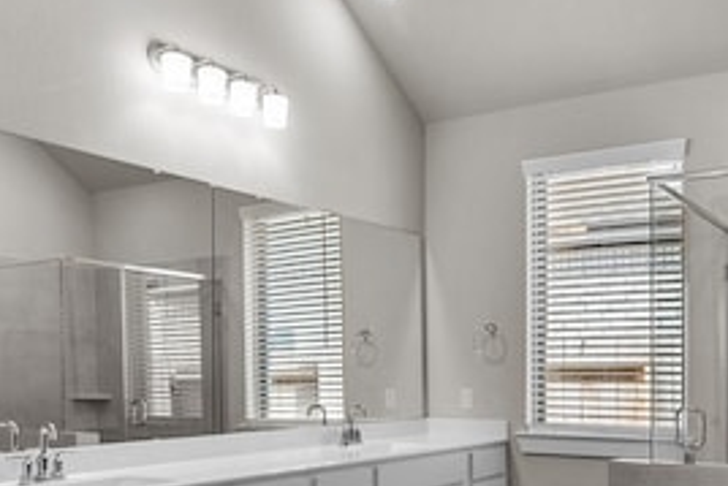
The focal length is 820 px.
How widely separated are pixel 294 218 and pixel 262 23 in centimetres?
85

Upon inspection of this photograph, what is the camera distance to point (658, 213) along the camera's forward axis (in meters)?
3.08

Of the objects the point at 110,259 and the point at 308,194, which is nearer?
the point at 110,259

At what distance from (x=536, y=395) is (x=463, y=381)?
45 centimetres

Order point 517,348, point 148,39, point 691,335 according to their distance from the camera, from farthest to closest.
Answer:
point 517,348, point 148,39, point 691,335

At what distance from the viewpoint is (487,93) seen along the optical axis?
4.39 m

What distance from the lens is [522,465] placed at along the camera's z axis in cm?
401

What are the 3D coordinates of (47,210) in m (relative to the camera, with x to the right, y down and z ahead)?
(-1.03, -0.08, 3.05)

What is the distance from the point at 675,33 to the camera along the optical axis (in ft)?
12.1

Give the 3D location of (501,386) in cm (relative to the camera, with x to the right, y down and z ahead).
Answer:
(72, 75, 416)

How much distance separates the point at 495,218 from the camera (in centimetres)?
434

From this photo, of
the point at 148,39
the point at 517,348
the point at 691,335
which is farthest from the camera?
the point at 517,348

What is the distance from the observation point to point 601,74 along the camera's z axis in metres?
4.00

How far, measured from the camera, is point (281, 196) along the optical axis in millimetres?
3918

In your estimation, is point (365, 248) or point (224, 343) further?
point (365, 248)

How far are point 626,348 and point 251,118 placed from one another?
6.51 feet

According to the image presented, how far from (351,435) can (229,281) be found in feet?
3.19

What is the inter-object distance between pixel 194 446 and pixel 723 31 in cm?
284

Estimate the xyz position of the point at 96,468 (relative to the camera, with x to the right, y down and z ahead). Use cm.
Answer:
(-92, 81, 301)

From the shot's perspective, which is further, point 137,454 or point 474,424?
point 474,424

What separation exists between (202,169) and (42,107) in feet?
2.18

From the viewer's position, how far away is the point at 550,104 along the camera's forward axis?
13.9ft

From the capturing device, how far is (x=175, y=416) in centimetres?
331
